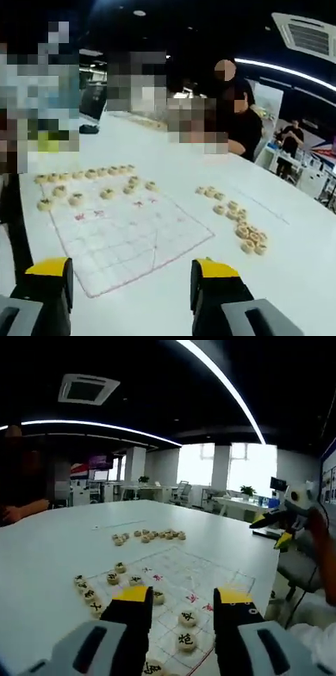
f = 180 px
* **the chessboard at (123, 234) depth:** 26.2 centimeters
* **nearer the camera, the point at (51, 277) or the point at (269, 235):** The point at (51, 277)
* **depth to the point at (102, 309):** 14.0 centimeters
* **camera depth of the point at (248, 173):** 81.1 centimeters
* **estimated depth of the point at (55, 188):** 29.4 centimeters
